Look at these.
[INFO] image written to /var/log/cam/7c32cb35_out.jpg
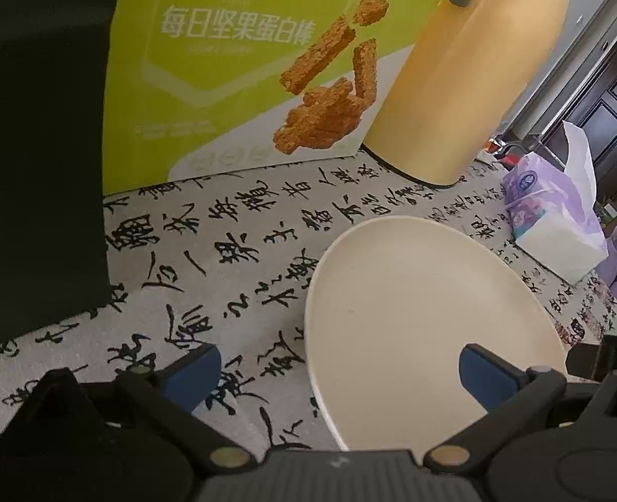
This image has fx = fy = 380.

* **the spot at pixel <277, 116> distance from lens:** 9.3 inches
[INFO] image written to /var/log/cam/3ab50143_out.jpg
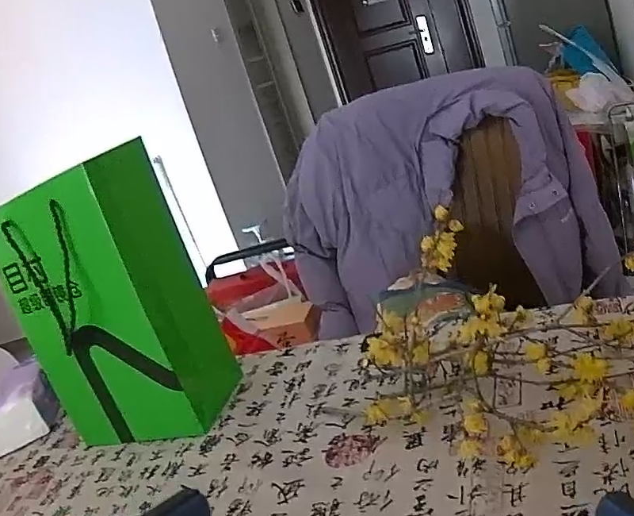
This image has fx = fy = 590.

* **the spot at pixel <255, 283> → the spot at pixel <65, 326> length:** 39.1 inches
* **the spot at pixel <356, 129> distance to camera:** 44.6 inches
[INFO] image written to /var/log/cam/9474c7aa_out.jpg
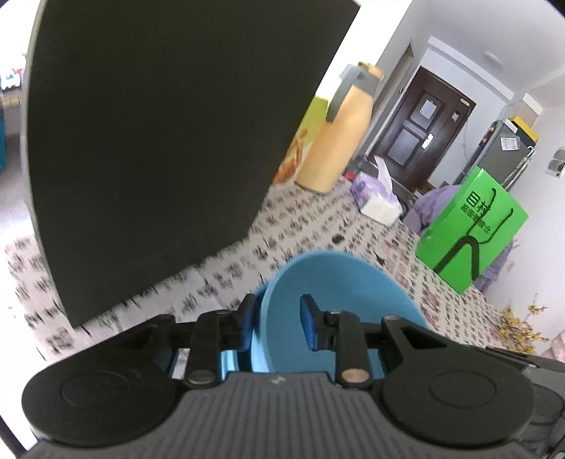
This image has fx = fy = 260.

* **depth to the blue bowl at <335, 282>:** 7.8 inches
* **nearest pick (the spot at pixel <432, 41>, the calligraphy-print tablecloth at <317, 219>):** The calligraphy-print tablecloth at <317, 219>
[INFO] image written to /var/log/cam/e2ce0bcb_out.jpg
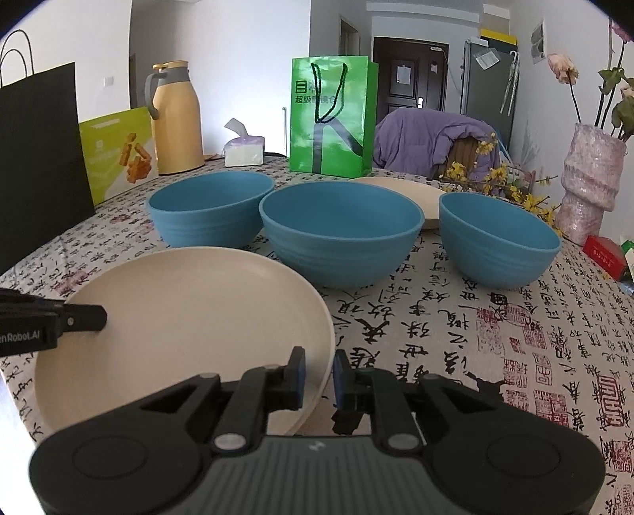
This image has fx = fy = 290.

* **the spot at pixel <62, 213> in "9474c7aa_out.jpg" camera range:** 4.6 inches
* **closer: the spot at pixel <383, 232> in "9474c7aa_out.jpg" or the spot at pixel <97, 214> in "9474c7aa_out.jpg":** The spot at pixel <97, 214> in "9474c7aa_out.jpg"
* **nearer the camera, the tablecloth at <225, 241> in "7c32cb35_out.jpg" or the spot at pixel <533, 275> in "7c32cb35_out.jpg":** The tablecloth at <225, 241> in "7c32cb35_out.jpg"
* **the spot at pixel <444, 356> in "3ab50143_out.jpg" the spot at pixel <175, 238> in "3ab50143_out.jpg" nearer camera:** The spot at pixel <444, 356> in "3ab50143_out.jpg"
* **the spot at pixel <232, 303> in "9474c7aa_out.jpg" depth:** 11.4 inches
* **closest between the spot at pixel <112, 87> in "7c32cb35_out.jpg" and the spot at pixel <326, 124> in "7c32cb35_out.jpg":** The spot at pixel <112, 87> in "7c32cb35_out.jpg"
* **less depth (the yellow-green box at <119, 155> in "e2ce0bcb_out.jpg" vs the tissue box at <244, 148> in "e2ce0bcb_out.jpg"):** The yellow-green box
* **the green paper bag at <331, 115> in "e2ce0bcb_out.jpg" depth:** 21.9 inches
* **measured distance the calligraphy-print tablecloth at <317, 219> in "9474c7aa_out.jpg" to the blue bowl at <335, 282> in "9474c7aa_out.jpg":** 12.9 inches
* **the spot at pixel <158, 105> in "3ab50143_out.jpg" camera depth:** 113.5 inches
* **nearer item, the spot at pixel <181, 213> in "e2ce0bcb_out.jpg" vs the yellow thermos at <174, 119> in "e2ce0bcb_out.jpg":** The spot at pixel <181, 213> in "e2ce0bcb_out.jpg"
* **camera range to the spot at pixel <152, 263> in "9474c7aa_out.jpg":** 9.0 inches
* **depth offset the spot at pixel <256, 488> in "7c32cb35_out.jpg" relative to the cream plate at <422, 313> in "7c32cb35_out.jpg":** -7.4 inches
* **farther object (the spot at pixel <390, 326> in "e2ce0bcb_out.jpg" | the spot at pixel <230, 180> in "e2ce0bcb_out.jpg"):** The spot at pixel <230, 180> in "e2ce0bcb_out.jpg"
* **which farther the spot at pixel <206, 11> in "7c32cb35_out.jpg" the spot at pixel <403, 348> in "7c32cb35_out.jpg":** The spot at pixel <403, 348> in "7c32cb35_out.jpg"
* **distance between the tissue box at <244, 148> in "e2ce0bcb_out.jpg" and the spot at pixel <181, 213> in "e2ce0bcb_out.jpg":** 20.7 inches
